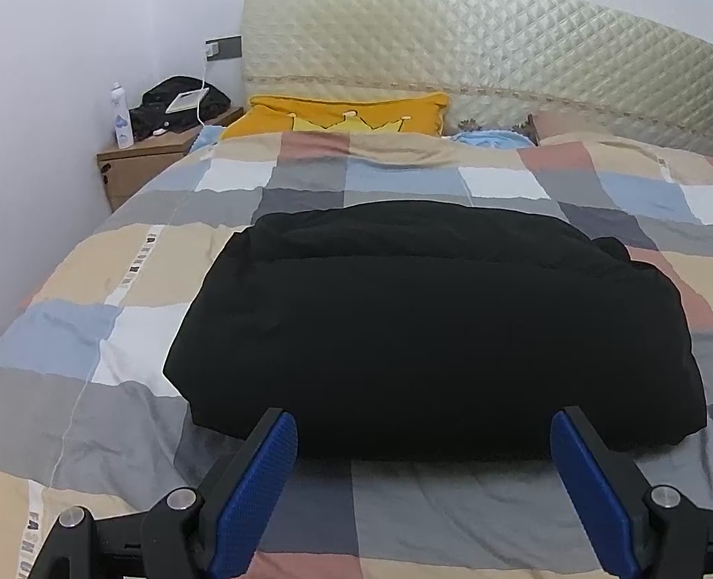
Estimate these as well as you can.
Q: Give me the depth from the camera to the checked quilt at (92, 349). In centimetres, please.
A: 50.6cm
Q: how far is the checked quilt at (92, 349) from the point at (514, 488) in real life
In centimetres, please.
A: 56.1cm
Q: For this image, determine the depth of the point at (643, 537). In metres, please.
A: 0.054m
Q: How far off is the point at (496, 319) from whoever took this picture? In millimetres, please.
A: 326mm
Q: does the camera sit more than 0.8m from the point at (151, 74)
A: yes
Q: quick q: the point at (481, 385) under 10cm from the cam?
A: no
